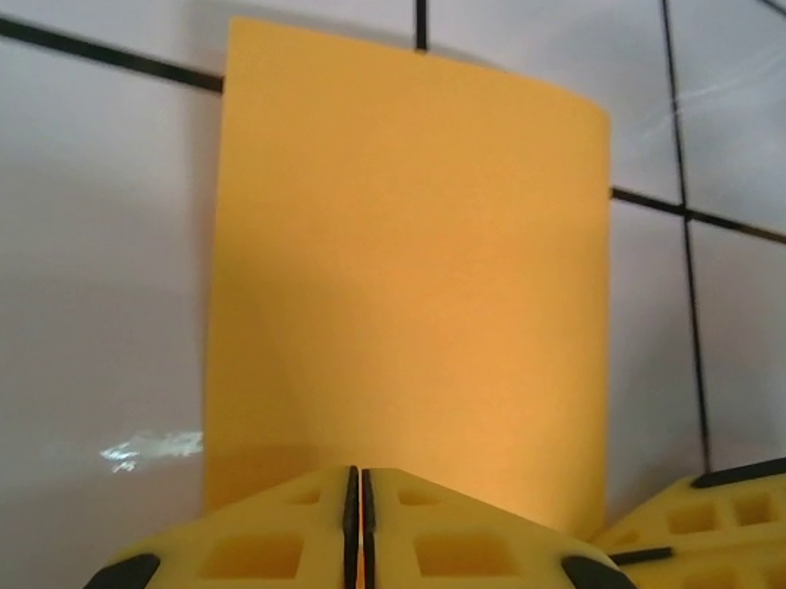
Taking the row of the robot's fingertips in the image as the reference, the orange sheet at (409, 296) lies above it.
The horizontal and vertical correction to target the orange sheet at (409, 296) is 1.0 cm to the right and 1.7 cm up.
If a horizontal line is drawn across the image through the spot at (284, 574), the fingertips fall above it.
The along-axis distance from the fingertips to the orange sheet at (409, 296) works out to 3.8 cm.
